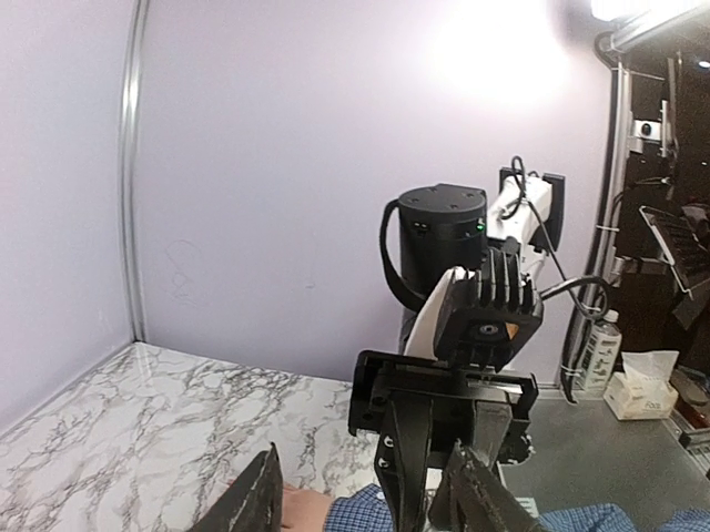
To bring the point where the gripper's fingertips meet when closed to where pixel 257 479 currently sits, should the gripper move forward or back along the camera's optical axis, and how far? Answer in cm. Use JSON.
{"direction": "back", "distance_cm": 1.9}

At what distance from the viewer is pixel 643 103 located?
0.537m

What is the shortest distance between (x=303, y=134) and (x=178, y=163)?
28.8cm

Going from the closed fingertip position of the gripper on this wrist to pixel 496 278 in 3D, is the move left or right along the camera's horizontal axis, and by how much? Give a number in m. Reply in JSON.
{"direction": "right", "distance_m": 0.047}

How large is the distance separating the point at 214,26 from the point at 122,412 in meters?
0.780

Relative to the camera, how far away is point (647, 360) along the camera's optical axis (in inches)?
23.58

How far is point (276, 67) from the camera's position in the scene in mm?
645

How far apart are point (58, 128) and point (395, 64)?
65.2cm

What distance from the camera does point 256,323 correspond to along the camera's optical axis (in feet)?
2.567

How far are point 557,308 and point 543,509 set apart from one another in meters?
0.415

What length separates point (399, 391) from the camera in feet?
0.575

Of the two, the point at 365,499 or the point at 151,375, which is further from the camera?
the point at 151,375

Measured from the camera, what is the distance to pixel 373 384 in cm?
19.1

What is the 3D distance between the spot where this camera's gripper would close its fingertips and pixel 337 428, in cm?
53.2

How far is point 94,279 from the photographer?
670 mm

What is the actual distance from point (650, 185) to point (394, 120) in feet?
1.729

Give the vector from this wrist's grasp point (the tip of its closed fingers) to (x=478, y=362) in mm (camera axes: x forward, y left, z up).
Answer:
(66, -51, 13)

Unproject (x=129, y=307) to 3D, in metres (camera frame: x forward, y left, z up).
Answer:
(0.793, 0.567, -0.083)

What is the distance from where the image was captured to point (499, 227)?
1.173 ft

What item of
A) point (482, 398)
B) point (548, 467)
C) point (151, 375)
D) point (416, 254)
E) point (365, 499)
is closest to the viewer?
point (482, 398)

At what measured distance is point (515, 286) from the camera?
12.4 centimetres

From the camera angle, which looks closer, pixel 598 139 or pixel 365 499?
pixel 365 499

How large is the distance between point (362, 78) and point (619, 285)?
0.659 m

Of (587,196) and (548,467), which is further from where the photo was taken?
(587,196)

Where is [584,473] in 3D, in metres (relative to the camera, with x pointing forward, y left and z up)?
(0.473, -0.359, -0.323)

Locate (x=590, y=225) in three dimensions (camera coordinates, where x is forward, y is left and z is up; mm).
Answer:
(642, -451, 95)

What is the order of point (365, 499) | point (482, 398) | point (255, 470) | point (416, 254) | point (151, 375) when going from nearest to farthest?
point (255, 470) → point (482, 398) → point (416, 254) → point (365, 499) → point (151, 375)
